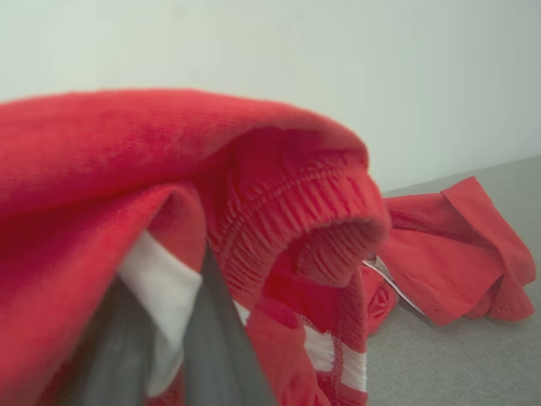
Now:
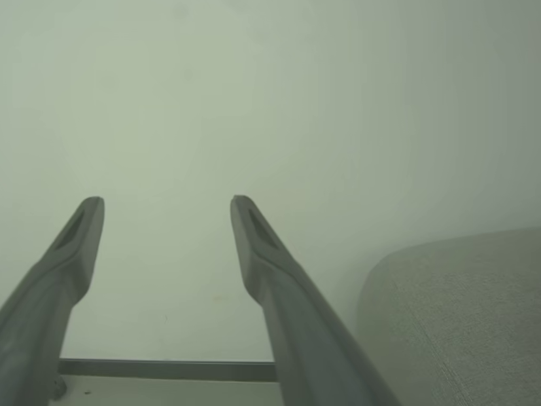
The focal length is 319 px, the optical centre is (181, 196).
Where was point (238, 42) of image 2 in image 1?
[53, 65]
